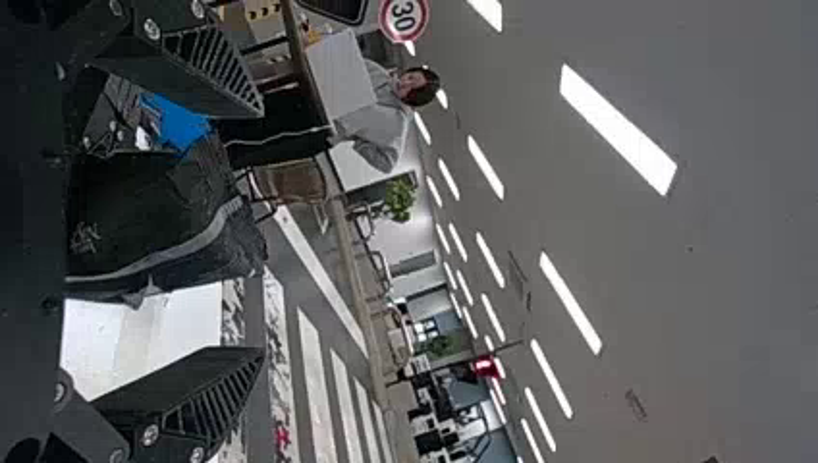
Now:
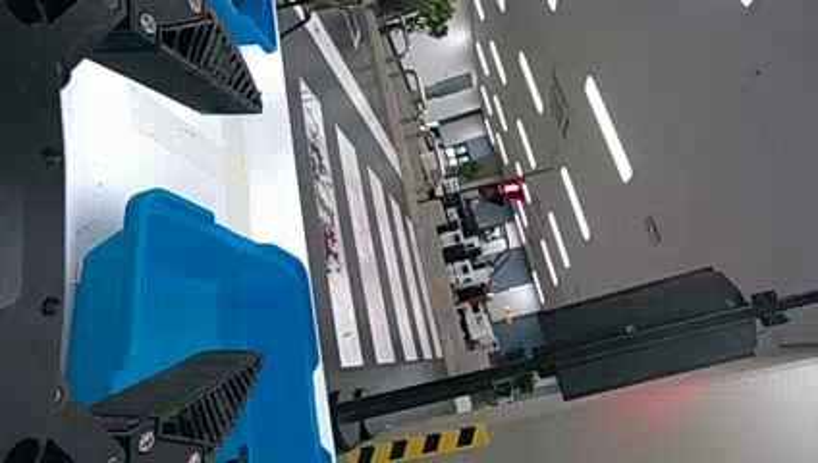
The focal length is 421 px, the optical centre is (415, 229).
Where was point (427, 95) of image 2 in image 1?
[392, 273]
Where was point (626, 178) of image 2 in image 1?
[596, 350]
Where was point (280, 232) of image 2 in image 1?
out of view
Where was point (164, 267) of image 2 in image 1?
out of view
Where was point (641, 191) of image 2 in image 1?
[616, 364]
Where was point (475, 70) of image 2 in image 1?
[437, 249]
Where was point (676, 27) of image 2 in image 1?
[610, 211]
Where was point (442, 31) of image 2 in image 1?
[405, 217]
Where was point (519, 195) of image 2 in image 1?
[493, 372]
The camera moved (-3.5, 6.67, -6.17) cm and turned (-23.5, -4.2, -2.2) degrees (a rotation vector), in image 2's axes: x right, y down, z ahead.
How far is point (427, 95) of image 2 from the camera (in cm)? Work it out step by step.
Same point in image 1: (392, 273)
Lens distortion: small
Without the rotation = (392, 273) rotated by (23.5, 4.2, 2.2) degrees = (425, 96)
Shift in x = 425 - 427 = -2 px, too small to triangulate
Depth by eye ≈ 753.6 cm
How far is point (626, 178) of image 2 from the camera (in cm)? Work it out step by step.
Same point in image 1: (596, 350)
Lens distortion: small
Without the rotation = (596, 350) rotated by (23.5, 4.2, 2.2) degrees = (625, 182)
Shift in y = 182 - 178 = 4 px, too small to triangulate
Depth by eye ≈ 436.7 cm
